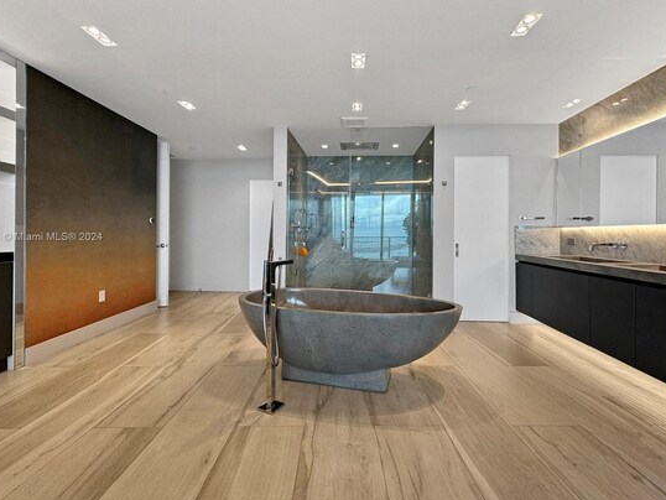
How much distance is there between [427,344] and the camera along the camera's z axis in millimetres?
2235

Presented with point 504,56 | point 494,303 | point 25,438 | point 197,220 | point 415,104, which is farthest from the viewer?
point 197,220

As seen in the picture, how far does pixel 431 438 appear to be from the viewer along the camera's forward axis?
1857 millimetres

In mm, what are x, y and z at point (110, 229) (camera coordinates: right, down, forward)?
(-2463, -234, 4076)

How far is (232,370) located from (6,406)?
1.32m

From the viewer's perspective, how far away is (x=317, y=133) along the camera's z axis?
4781mm

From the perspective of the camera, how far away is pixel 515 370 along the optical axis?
9.29ft

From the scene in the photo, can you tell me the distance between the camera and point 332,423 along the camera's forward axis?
200 cm

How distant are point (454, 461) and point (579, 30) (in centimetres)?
272

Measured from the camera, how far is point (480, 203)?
4.40 meters

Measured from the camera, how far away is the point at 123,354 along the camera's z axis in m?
3.22

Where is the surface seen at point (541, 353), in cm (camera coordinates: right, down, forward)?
(189, 93, 327)

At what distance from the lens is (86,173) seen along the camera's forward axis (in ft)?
11.9

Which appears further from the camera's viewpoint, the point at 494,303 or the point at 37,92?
the point at 494,303

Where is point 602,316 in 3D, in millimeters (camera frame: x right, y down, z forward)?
(1917, 467, 2556)

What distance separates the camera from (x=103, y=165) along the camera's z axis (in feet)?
12.9

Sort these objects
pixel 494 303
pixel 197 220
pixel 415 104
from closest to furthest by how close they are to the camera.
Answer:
pixel 415 104
pixel 494 303
pixel 197 220

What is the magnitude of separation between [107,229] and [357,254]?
10.2ft

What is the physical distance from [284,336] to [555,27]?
8.74 ft

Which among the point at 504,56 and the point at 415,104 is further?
the point at 415,104

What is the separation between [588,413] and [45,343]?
4.08 meters

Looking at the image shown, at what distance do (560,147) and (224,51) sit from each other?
3.96 meters

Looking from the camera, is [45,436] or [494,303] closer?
[45,436]
